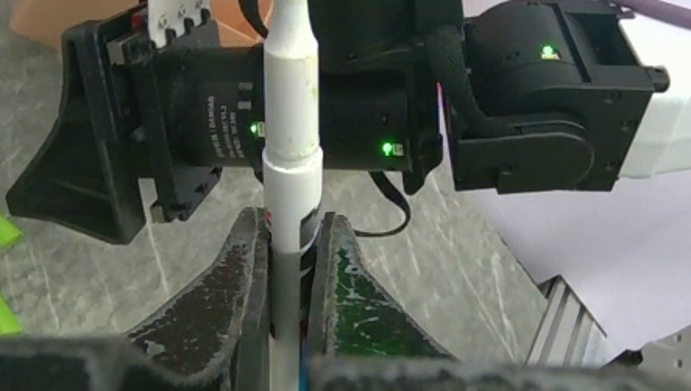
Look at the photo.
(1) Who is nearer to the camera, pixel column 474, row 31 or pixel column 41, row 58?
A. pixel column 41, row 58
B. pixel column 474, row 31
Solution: B.
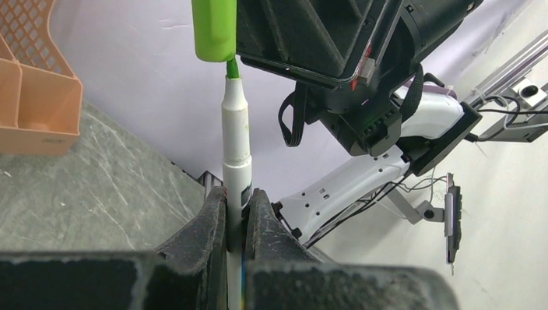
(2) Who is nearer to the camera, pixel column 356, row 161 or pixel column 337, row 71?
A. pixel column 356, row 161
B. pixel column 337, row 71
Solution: B.
